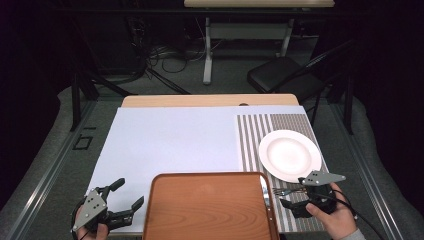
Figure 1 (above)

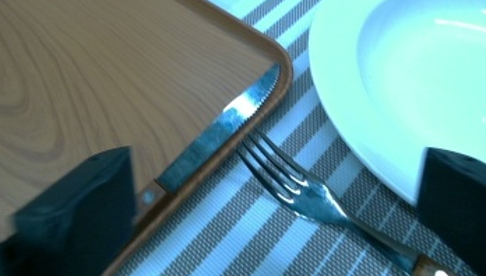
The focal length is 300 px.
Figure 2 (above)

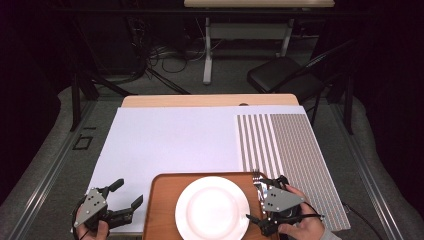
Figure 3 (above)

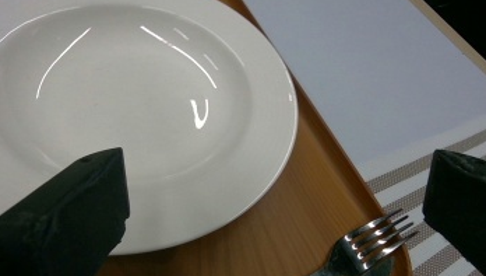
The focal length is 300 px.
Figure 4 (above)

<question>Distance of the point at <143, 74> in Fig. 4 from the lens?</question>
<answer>about 229 mm</answer>
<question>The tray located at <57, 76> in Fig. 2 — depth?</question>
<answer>about 210 mm</answer>
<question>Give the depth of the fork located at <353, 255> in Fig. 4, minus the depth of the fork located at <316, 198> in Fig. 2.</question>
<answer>29 mm</answer>
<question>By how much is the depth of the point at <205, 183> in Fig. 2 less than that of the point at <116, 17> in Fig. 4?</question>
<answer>54 mm</answer>
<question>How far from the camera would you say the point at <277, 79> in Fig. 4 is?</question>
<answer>about 220 mm</answer>
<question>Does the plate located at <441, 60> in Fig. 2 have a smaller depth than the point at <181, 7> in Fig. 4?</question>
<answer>yes</answer>
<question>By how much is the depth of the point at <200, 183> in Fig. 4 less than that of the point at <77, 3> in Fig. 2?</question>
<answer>77 mm</answer>
